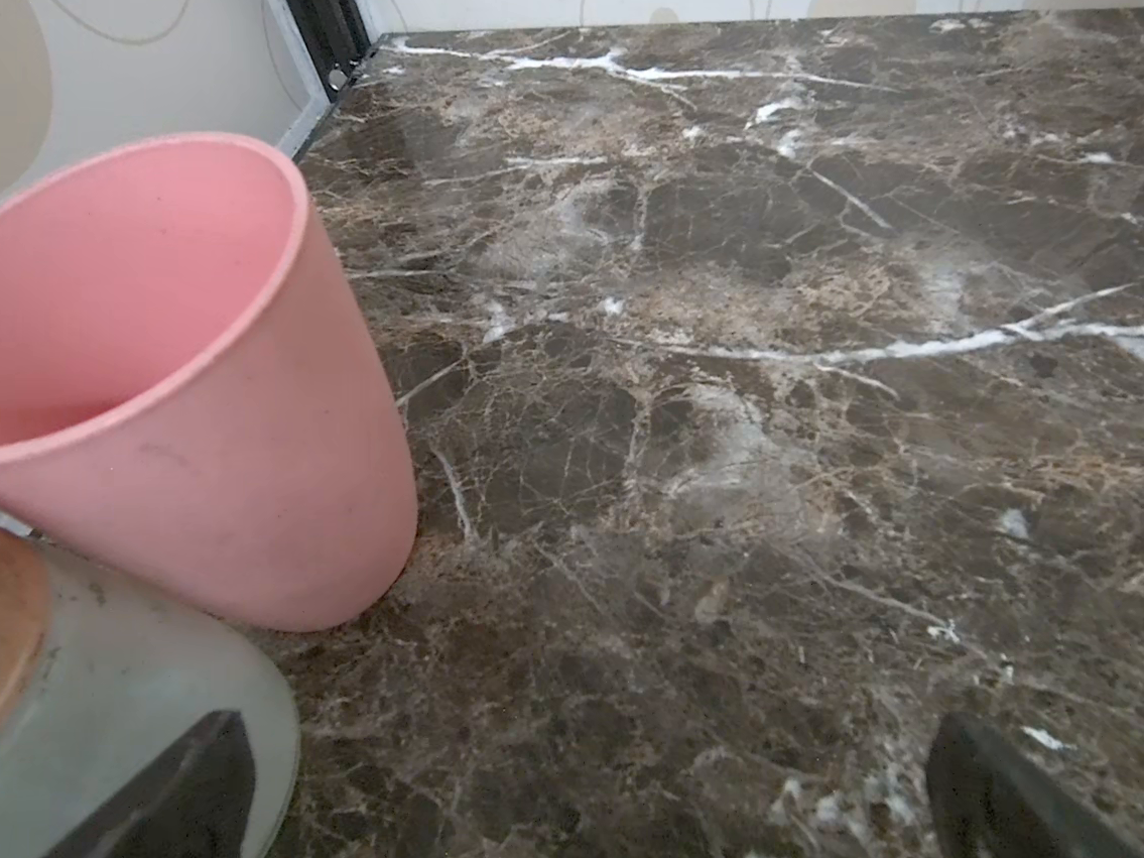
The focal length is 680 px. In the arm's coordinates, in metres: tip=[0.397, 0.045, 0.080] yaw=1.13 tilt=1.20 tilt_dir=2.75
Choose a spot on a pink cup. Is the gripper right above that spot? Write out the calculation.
Pink cup: pixel (123, 363)
Where the gripper would land: (631, 842)
Gap right in the picture ≈ -0.113 m
Gap up in the picture ≈ 0.083 m
Picture right, in the arm's axes = (cos(yaw), sin(yaw)) = (cos(1.13), sin(1.13)) = (0.427, 0.904)
Picture up, in the arm's axes = (-sin(yaw), cos(yaw)) = (-0.904, 0.427)
Move = gap right × picture right + gap up × picture up = -0.113 × (0.427, 0.904) + 0.083 × (-0.904, 0.427) = (-0.123, -0.067) m
Target = tip + move = (0.397, 0.045) + (-0.123, -0.067) = (0.274, -0.022) m
Distance to move = √((-0.123)² + (-0.067)²) = 0.140 m
Lined up (within 0.02 m)? 0.140 ≥ 0.02, so no
